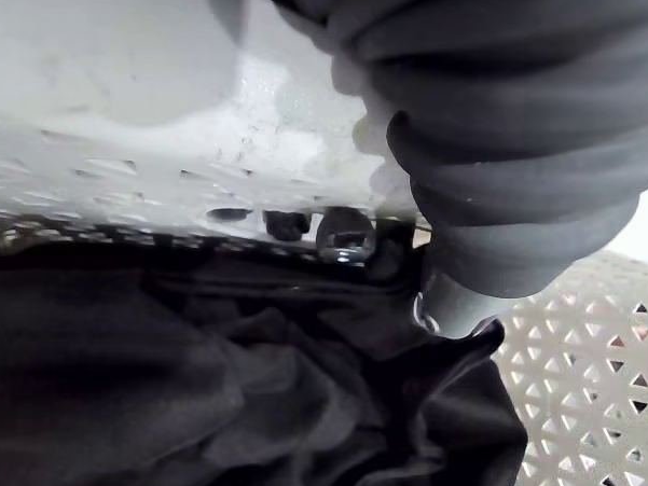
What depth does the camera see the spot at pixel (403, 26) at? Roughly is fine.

Roughly 2 inches.

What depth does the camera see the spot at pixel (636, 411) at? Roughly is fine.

Roughly 6 inches.

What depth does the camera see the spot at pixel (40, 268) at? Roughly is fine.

Roughly 4 inches.

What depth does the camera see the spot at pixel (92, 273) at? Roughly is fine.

Roughly 4 inches.

